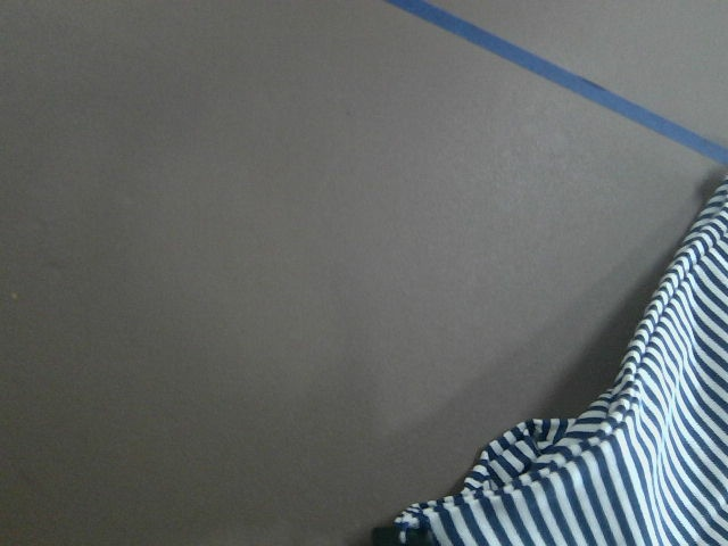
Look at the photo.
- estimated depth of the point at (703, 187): 26.6 cm
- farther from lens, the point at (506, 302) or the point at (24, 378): The point at (506, 302)
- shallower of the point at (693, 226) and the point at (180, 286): The point at (180, 286)
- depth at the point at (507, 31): 26.1 cm
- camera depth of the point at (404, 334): 20.6 cm
